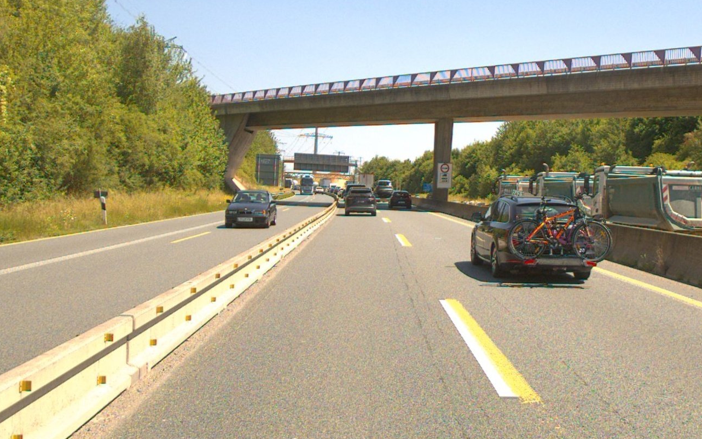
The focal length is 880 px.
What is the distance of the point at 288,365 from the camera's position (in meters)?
7.69

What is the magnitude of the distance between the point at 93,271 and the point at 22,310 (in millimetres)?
5063

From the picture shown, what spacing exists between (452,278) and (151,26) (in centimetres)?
4305

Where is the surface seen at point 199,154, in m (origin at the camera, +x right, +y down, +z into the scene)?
(-12.71, -5.30, 75.32)

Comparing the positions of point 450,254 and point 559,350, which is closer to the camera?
point 559,350

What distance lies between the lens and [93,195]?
4237cm

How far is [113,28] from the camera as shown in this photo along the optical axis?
68.3m

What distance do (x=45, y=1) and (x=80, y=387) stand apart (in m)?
41.6

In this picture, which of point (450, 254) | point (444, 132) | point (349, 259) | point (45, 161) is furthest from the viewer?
point (444, 132)

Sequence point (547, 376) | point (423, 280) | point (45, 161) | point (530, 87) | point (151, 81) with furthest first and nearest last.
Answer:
point (530, 87) → point (151, 81) → point (45, 161) → point (423, 280) → point (547, 376)

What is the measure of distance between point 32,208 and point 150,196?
1746 cm

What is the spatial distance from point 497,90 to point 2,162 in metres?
40.4

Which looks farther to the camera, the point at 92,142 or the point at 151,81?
the point at 151,81

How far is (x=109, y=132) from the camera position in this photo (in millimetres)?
44792

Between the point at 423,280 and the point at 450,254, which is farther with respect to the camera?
the point at 450,254

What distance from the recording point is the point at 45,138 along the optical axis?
3485cm

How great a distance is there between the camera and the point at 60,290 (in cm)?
1312

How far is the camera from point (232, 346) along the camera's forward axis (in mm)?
8638

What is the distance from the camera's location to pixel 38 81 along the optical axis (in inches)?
1361

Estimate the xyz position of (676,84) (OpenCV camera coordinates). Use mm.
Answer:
(19088, -7543, 50601)

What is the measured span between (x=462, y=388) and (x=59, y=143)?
32.3 m

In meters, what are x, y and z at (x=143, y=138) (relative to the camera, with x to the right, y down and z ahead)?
(-11.60, -4.32, 50.17)

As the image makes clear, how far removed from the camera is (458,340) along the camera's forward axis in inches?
356
